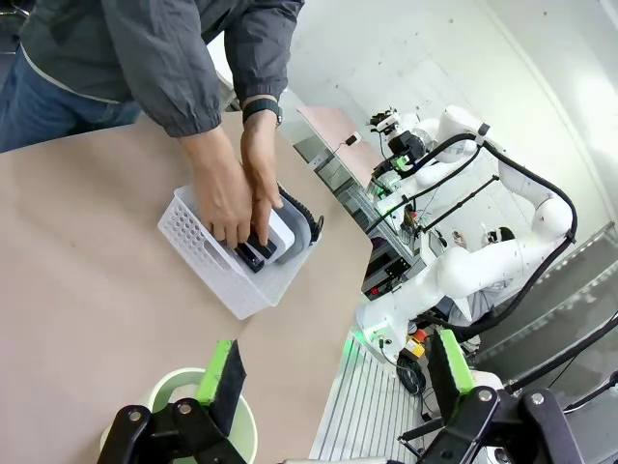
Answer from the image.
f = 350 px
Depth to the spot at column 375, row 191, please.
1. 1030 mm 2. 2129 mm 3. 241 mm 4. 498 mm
2
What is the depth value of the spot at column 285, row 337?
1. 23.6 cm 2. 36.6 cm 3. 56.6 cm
3
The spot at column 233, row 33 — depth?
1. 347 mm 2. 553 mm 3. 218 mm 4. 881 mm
2
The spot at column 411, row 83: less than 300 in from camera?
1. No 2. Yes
2
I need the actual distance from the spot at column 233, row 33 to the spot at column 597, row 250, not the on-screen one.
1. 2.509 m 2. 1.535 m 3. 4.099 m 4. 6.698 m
3
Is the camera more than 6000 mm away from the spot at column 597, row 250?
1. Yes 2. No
2
